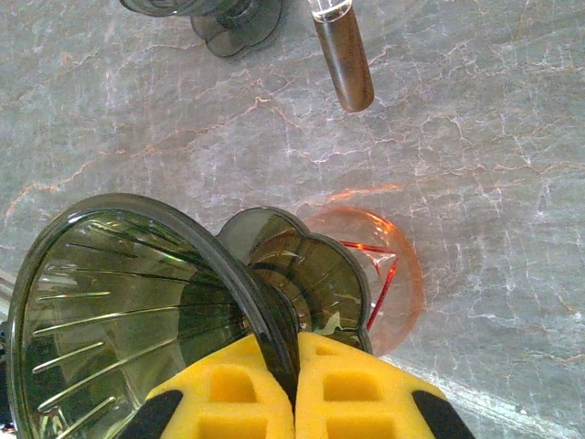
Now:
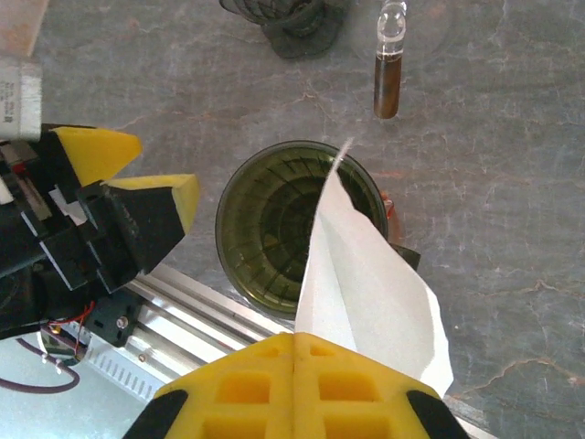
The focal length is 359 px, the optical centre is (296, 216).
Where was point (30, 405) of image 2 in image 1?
out of view
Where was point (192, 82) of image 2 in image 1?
[131, 112]
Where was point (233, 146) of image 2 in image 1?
[184, 182]
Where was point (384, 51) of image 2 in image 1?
[321, 9]
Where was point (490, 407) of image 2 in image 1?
out of view
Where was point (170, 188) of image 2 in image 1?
moved
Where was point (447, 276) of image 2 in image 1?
[494, 332]
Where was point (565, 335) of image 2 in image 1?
out of view
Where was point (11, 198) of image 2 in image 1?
out of view
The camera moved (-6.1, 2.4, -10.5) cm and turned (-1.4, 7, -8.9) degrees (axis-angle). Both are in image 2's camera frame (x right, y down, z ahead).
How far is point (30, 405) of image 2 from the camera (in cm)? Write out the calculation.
Match in image 1: out of view, so can't triangulate
Estimated depth ≈ 49.0 cm
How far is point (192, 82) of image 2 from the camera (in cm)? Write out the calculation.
Match in image 1: (131, 112)
Lens distortion: small
With the camera's turn undone = (131, 112) rotated by (1.4, -7, 8.9) degrees = (94, 66)
Shift in x = 94 - 192 = -98 px
Pixels from centre = 94 - 296 = -202 px
Depth = (focal length × move right - pixels from centre × move ahead) / shift = (359 × (-6.1) - (-202) × (-10.5)) / (-98) = (-2189.9 - 2121) / (-98) = -4310.9 / (-98) = 44.0 cm
